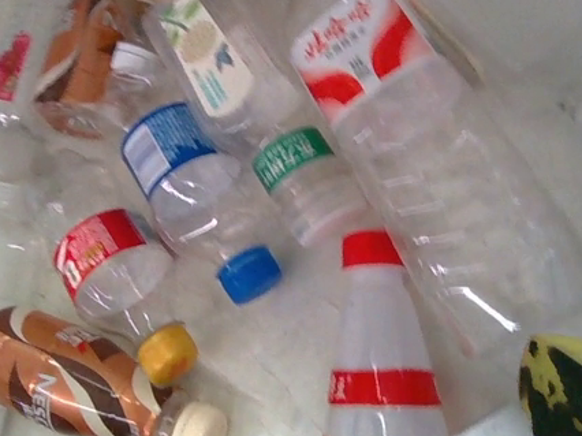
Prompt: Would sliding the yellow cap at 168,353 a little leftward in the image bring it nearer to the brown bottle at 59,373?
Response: Yes.

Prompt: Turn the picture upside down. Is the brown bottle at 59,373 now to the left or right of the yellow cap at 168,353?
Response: Right.

